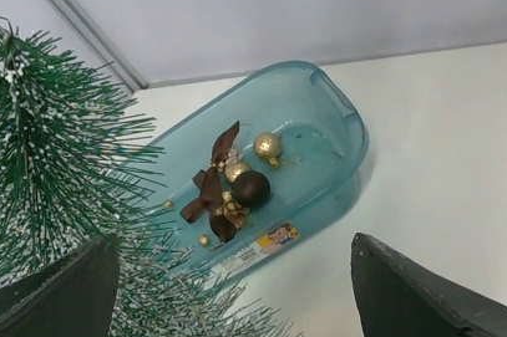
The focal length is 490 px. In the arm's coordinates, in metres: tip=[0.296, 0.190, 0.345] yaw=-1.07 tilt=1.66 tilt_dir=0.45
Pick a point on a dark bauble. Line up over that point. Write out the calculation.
Dark bauble: pixel (252, 187)
Going straight down, the gripper lands: below the picture
Error right in the picture ≈ -0.132 m
Error up in the picture ≈ 0.325 m
Picture right, in the arm's axes = (cos(yaw), sin(yaw)) = (cos(-1.07), sin(-1.07)) = (0.480, -0.877)
Picture up, in the arm's axes = (-sin(yaw), cos(yaw)) = (0.877, 0.480)
Move = error right × picture right + error up × picture up = -0.132 × (0.480, -0.877) + 0.325 × (0.877, 0.480) = (0.222, 0.272) m
Target = tip + move = (0.296, 0.190) + (0.222, 0.272) = (0.518, 0.462) m
Length of the move = √(0.222² + 0.272²) = 0.351 m
Lined up to begin with (within 0.02 m)? 0.351 ≥ 0.02, so no
